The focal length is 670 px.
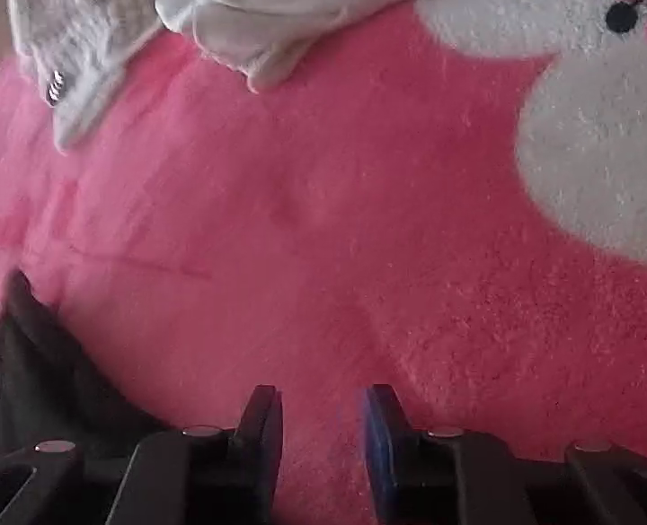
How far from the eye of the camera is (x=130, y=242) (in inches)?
12.54

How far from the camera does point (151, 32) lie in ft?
1.37

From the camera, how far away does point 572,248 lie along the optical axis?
0.16 meters

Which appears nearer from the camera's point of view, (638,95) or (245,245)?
(638,95)

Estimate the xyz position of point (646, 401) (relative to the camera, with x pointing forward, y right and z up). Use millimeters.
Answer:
(132, 70, -30)

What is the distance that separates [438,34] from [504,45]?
31mm

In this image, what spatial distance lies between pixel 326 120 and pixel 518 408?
14.0cm

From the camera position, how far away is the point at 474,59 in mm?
211

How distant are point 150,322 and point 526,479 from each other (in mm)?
218

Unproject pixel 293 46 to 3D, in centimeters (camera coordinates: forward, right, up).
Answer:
(28.2, -1.3, 9.4)

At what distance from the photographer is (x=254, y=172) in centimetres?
26.9

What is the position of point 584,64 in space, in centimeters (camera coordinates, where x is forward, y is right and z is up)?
(17.9, 7.6, 5.7)

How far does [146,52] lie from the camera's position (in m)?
0.42

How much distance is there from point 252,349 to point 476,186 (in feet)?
0.30

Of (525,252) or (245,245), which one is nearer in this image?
(525,252)

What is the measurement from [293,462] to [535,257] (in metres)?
0.09

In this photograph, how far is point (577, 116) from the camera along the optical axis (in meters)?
0.17

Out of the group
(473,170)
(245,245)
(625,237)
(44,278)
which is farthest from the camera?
(44,278)

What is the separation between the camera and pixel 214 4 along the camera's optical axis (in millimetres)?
285

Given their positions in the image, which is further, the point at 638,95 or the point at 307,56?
the point at 307,56

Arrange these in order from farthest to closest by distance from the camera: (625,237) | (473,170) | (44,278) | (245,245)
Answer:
1. (44,278)
2. (245,245)
3. (473,170)
4. (625,237)

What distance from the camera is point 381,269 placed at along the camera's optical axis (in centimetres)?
20.2

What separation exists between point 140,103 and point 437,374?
285 mm
